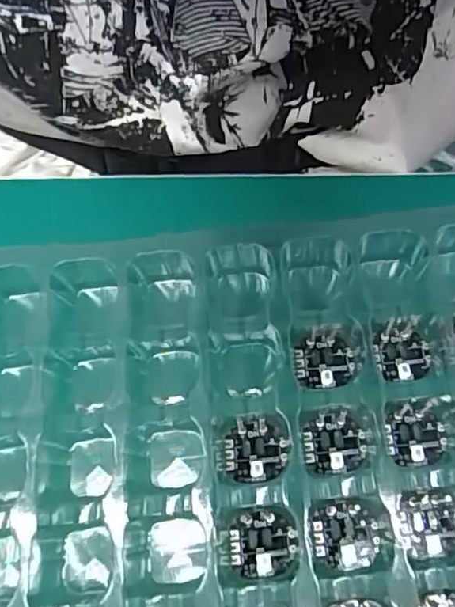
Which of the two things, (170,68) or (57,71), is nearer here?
(57,71)

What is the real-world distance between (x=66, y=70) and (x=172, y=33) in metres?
0.06

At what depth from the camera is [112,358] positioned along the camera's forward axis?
23.9 centimetres

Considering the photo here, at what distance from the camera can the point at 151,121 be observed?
0.32m

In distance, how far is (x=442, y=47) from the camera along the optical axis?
268 mm

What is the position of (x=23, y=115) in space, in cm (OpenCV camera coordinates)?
(-11.0, -10.3, 31.8)

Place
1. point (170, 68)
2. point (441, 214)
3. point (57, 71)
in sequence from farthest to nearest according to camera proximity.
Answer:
point (170, 68) > point (57, 71) > point (441, 214)

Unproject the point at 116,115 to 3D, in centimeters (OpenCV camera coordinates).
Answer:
(-5.8, -10.1, 30.7)

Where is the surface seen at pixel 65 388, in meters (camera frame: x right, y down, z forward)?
(-0.064, 0.034, 0.241)

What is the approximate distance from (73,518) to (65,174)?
24.1 centimetres

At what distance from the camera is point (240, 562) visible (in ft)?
0.70

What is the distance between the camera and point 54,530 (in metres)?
0.23

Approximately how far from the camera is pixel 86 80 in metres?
0.28

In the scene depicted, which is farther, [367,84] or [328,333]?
[367,84]

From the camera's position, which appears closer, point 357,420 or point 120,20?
point 357,420

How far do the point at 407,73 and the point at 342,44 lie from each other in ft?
0.15

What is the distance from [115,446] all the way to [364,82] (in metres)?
0.24

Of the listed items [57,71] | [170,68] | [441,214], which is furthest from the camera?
[170,68]

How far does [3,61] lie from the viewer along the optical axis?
0.866ft

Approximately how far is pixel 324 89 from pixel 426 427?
21.1 centimetres

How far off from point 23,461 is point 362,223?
162 mm

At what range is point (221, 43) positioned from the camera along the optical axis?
29.9 centimetres

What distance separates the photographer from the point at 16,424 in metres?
0.24
